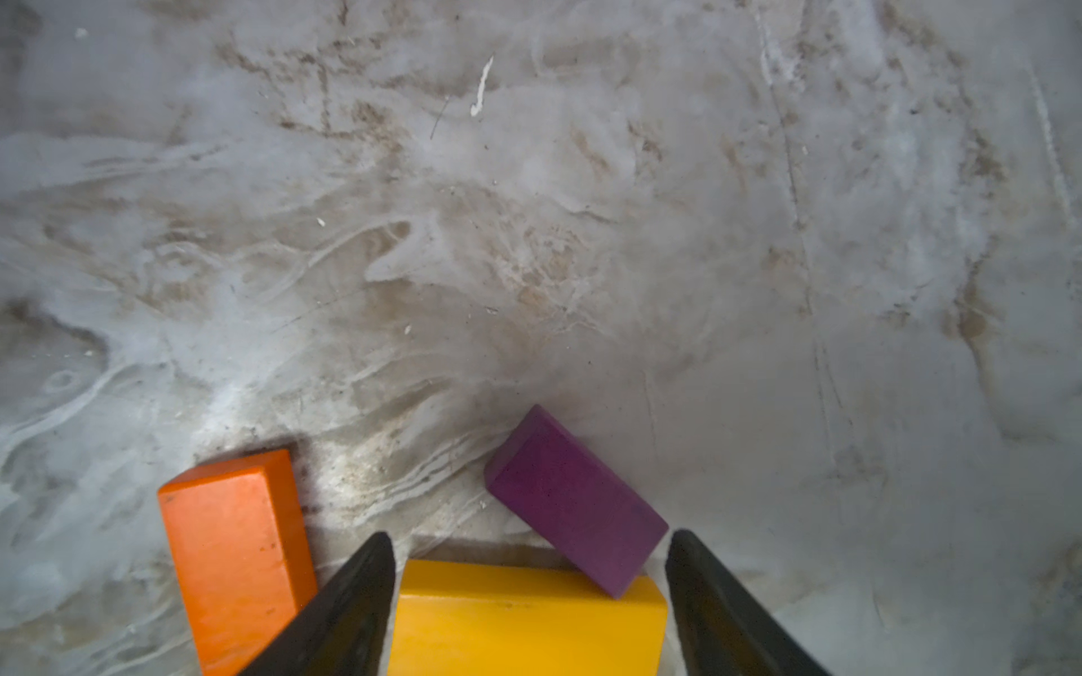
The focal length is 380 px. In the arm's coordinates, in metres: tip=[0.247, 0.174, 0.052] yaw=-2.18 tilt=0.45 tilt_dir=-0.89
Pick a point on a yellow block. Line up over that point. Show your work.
Yellow block: at (482, 621)
Where the gripper would land: (525, 505)
Offset right in the picture ≈ -0.013 m
Offset up in the picture ≈ -0.034 m
Picture right, in the arm's axes = (cos(yaw), sin(yaw)) = (cos(-2.18), sin(-2.18)) = (-0.572, -0.820)
Picture up, in the arm's axes = (-sin(yaw), cos(yaw)) = (0.820, -0.572)
Move = offset right × picture right + offset up × picture up = -0.013 × (-0.572, -0.820) + (-0.034) × (0.820, -0.572) = (-0.020, 0.030) m
New position = tip + move = (0.247, 0.174) + (-0.020, 0.030) = (0.227, 0.204) m
Distance to move = √((-0.020)² + 0.030²) = 0.036 m
Lined up before the move (within 0.02 m)? 0.036 ≥ 0.02, so no
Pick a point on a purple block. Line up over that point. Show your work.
Purple block: at (546, 477)
Where the gripper would land: (525, 505)
Offset right in the picture ≈ 0.007 m
Offset up in the picture ≈ 0.007 m
Picture right, in the arm's axes = (cos(yaw), sin(yaw)) = (cos(-2.18), sin(-2.18)) = (-0.572, -0.820)
Picture up, in the arm's axes = (-sin(yaw), cos(yaw)) = (0.820, -0.572)
Move = offset right × picture right + offset up × picture up = 0.007 × (-0.572, -0.820) + 0.007 × (0.820, -0.572) = (0.002, -0.010) m
New position = tip + move = (0.247, 0.174) + (0.002, -0.010) = (0.249, 0.164) m
Distance to move = √(0.002² + (-0.010)²) = 0.010 m
Lined up before the move (within 0.02 m)? 0.010 < 0.02, so yes
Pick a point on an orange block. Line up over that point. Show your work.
Orange block: at (231, 508)
Where the gripper would land: (525, 505)
Offset right in the picture ≈ -0.083 m
Offset up in the picture ≈ 0.004 m
Picture right, in the arm's axes = (cos(yaw), sin(yaw)) = (cos(-2.18), sin(-2.18)) = (-0.572, -0.820)
Picture up, in the arm's axes = (-sin(yaw), cos(yaw)) = (0.820, -0.572)
Move = offset right × picture right + offset up × picture up = -0.083 × (-0.572, -0.820) + 0.004 × (0.820, -0.572) = (0.051, 0.066) m
New position = tip + move = (0.247, 0.174) + (0.051, 0.066) = (0.298, 0.240) m
Distance to move = √(0.051² + 0.066²) = 0.083 m
Lined up before the move (within 0.02 m)? 0.083 ≥ 0.02, so no
